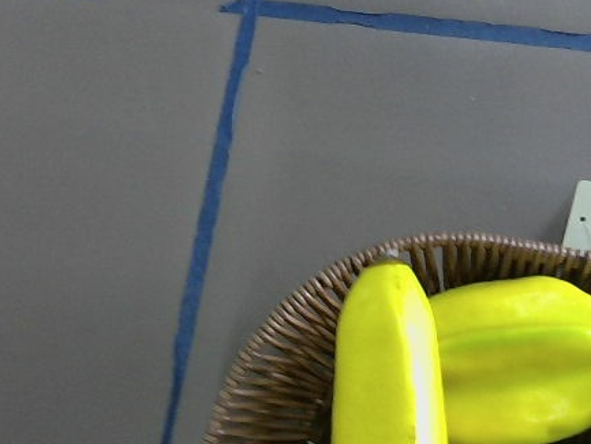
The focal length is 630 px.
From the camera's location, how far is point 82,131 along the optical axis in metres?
0.365

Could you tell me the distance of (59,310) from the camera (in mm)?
356

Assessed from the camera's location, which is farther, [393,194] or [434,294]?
[393,194]

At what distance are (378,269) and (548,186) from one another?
125 mm

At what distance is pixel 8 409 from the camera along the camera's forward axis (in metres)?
0.355

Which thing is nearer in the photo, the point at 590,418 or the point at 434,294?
the point at 590,418

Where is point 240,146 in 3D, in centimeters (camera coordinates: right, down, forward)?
(-3.0, -4.1, 34.9)

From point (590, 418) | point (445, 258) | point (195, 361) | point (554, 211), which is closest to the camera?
point (590, 418)

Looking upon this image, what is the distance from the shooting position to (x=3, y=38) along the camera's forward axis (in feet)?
1.242

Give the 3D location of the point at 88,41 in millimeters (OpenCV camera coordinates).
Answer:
(-119, -104, 370)

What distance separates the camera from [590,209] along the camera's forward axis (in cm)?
30.9

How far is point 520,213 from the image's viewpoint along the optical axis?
32.0cm

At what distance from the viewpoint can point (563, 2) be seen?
0.328 meters

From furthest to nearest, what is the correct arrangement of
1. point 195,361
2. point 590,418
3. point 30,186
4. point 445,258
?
point 30,186, point 195,361, point 445,258, point 590,418

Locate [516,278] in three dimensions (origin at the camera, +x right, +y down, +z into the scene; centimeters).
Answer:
(10.1, 2.6, 28.2)

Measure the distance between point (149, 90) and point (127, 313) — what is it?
0.406 ft

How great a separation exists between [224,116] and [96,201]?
85mm

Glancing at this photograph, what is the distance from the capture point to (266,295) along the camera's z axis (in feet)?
1.108

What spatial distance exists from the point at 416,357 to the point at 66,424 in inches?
8.38

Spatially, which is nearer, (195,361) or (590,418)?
(590,418)

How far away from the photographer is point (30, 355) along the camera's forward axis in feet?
1.168

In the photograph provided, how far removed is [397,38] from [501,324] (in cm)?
17.0

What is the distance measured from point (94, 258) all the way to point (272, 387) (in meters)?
0.126
